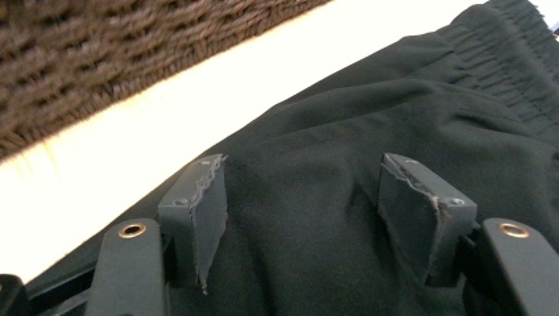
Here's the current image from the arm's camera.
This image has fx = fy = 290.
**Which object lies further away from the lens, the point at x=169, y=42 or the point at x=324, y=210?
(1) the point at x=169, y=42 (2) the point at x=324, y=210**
1

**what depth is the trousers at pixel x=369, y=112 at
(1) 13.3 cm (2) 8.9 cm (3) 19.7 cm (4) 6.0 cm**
1

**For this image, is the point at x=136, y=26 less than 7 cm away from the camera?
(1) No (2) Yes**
1

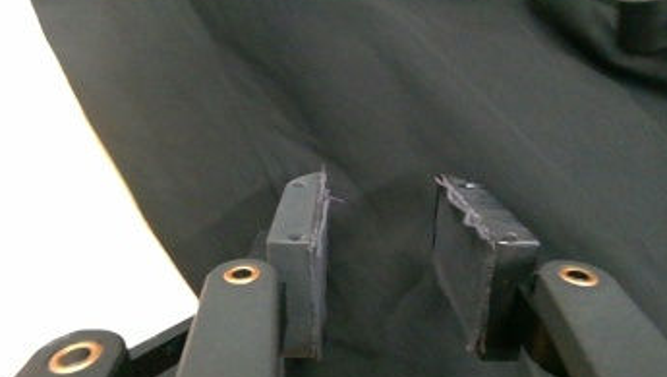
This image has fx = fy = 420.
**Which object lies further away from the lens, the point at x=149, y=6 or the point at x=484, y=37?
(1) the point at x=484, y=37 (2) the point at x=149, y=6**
1

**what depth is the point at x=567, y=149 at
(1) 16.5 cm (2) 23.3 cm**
1

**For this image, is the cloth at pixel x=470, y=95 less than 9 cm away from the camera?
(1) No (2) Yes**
1

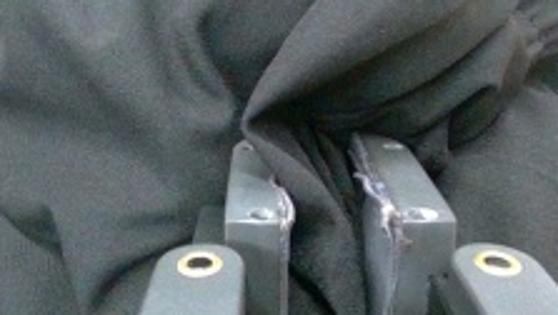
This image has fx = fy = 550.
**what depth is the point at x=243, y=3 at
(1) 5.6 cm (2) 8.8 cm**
2

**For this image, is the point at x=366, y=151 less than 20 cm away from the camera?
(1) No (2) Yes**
2

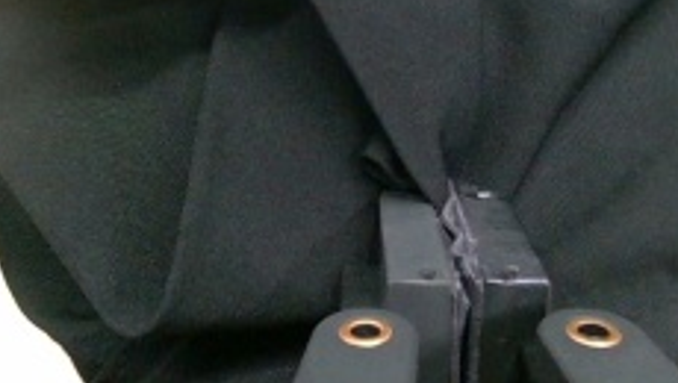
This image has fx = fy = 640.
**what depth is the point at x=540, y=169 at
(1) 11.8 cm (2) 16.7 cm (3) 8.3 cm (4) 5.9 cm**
1

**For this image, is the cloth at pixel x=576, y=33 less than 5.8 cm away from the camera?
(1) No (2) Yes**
1

